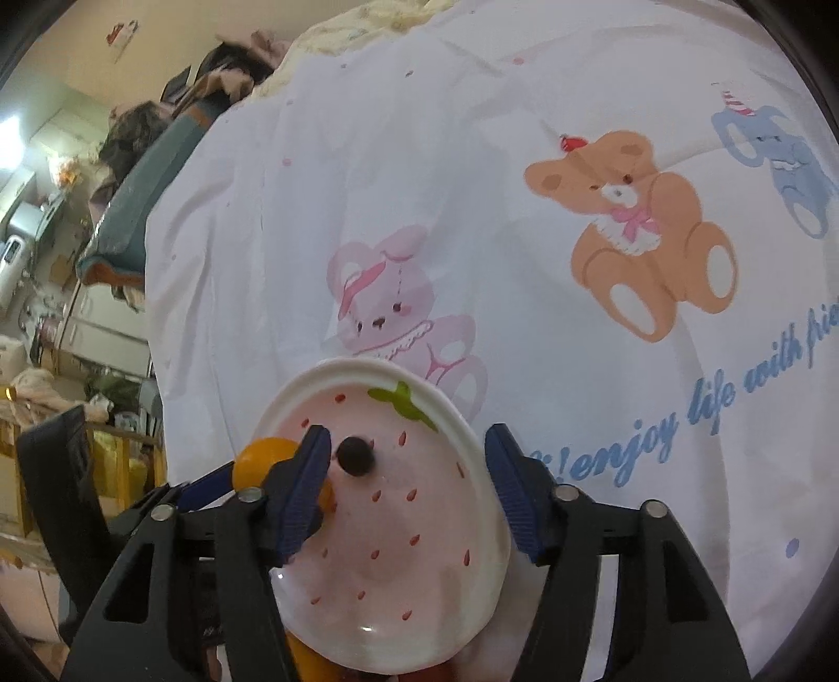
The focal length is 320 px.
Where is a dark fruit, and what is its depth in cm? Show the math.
Location: (355, 456)
Endpoints: (353, 436), (357, 477)
Apparent size = sqrt((357 - 353)**2 + (477 - 436)**2) = 41 px
Real size ~ 2.4 cm
Depth = focal length * real size / apparent size = 320 * 2.4 / 41 = 18.7 cm
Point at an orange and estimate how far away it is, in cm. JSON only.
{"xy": [257, 462], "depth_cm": 16.2}
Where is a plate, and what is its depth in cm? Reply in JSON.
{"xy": [419, 603], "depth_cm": 14.0}
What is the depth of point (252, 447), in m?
0.168
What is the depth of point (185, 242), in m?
0.355
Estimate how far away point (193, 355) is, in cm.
30.4
